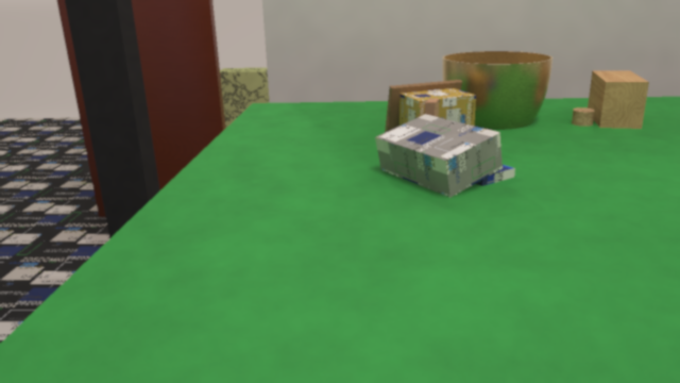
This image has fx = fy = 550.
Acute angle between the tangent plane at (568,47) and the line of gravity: 0°
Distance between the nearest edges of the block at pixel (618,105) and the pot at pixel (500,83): 0.073 meters
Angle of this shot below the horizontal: 20°
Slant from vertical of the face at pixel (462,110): 0°
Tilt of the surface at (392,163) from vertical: 12°
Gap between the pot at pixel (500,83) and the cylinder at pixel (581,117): 0.045 meters
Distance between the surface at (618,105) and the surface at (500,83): 0.180 meters
